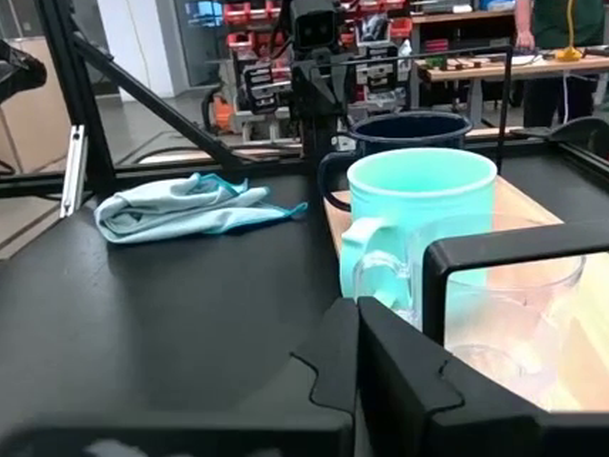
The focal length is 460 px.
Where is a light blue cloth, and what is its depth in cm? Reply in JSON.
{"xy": [170, 208], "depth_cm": 55.7}
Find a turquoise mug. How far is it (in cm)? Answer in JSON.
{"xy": [429, 171], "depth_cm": 29.9}
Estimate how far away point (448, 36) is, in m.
3.301
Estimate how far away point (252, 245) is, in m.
0.514
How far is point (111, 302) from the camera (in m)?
0.433
